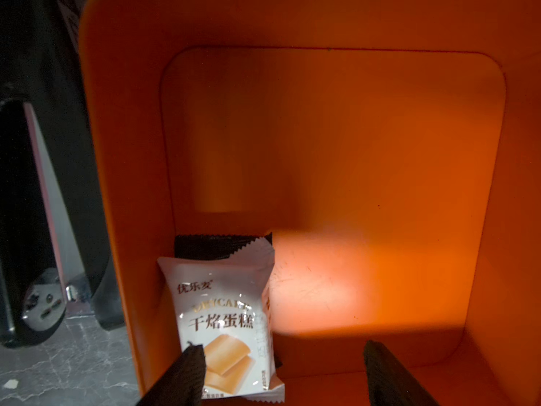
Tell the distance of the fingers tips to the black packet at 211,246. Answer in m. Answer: 0.067 m
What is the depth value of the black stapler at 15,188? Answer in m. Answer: 0.104 m
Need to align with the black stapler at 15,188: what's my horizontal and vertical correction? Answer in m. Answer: left by 0.114 m, then up by 0.051 m
